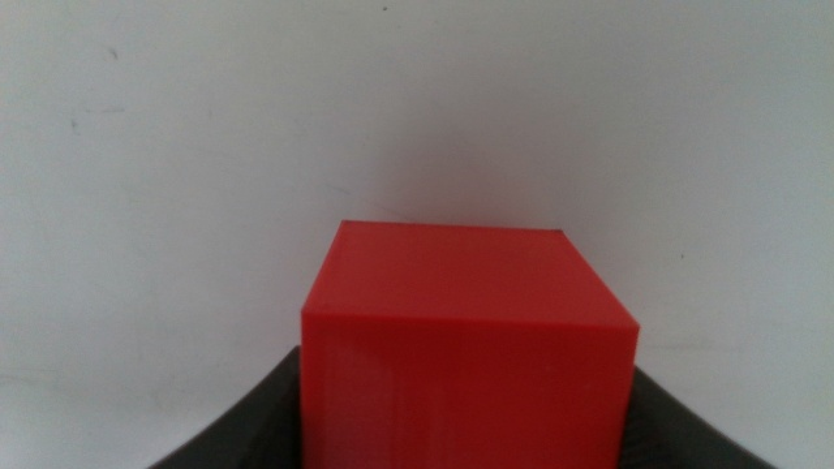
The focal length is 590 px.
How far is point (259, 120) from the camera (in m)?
0.136
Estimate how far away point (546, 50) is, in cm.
13.1
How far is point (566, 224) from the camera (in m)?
0.141
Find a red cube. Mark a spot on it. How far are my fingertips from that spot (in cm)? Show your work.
Where the fingertips would meet: pixel (444, 396), depth ≈ 11.9 cm
Red cube: pixel (464, 345), depth ≈ 8.4 cm
Ahead = object depth − fingertip depth = 8.4 − 11.9 = -3.5 cm
Right of the fingertips ≈ 0.1 cm
Down from the fingertips ≈ -1.7 cm
Straight-line distance = √(ahead² + right² + down²) = √((-3.5)² + 0.1² + (-1.7)²) = 3.9 cm
